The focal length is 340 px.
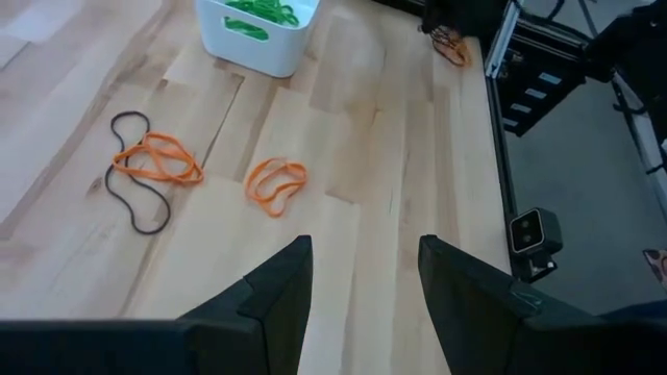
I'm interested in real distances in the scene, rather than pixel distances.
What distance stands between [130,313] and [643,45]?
2.816 ft

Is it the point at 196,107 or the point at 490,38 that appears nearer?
the point at 196,107

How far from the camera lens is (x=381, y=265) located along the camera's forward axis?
351 mm

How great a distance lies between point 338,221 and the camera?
0.364 m

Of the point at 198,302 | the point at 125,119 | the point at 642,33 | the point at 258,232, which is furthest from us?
the point at 642,33

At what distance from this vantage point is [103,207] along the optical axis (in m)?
0.309

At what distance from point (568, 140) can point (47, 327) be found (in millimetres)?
2403

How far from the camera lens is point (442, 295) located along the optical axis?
88 mm

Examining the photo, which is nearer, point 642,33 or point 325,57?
point 325,57

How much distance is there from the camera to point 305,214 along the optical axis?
35.8 cm

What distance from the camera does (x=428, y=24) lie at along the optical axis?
20.01 inches

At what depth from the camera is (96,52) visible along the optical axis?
1.297 feet

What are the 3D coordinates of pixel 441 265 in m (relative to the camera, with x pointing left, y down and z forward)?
(-0.027, 0.019, 0.088)

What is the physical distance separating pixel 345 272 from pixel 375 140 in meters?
0.182

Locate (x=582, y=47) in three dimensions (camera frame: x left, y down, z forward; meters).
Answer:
(-0.497, -0.291, 0.676)

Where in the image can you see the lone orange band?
(275, 181)

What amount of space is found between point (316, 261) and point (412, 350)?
0.122 meters

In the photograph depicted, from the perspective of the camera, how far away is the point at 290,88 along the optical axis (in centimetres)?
44.7
